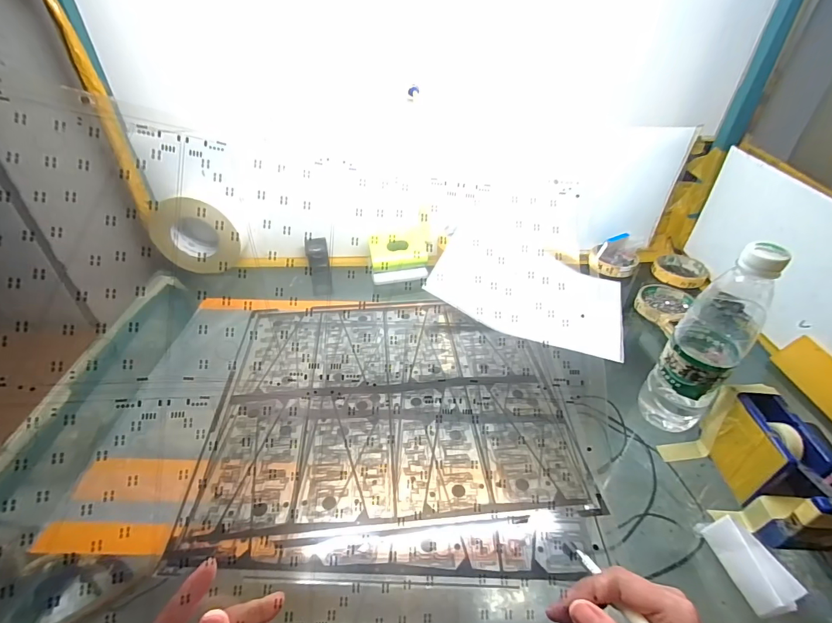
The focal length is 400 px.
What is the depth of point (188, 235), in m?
0.657
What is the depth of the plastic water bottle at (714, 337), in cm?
41.2
